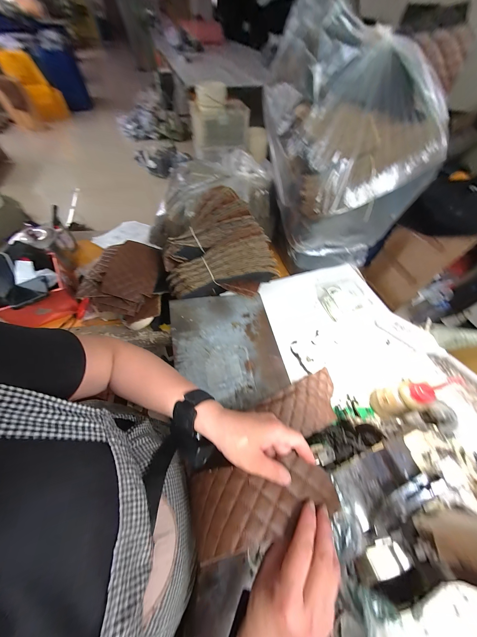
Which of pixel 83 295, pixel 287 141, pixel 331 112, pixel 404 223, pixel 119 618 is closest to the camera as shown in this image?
pixel 119 618

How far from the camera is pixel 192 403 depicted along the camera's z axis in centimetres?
26.3

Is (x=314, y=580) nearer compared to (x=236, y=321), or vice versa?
(x=314, y=580)

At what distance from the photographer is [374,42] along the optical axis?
0.362m

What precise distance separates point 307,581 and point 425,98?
700 millimetres

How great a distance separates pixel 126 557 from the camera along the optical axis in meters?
0.162

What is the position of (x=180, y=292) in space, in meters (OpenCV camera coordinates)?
(-0.152, -0.069, 0.548)

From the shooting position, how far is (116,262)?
557 millimetres

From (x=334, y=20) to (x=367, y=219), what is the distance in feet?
1.037

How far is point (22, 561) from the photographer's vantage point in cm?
12.5

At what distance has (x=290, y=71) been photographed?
42.4cm

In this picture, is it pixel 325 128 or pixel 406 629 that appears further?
pixel 325 128

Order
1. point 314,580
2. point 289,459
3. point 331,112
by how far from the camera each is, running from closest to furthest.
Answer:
point 314,580 < point 289,459 < point 331,112

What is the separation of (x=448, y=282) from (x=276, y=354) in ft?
4.816

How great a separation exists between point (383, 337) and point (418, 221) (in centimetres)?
118.0

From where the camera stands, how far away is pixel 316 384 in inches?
16.16

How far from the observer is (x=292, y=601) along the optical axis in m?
0.183

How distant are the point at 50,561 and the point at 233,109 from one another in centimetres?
293.4

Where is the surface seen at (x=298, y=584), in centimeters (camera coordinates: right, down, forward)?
(5.5, 24.1, 19.0)

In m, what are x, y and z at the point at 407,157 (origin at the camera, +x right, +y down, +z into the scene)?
(0.326, -0.311, 0.403)

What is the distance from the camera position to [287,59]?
40.3 centimetres

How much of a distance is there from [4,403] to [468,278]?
2.057m

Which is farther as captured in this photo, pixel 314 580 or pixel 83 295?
pixel 83 295
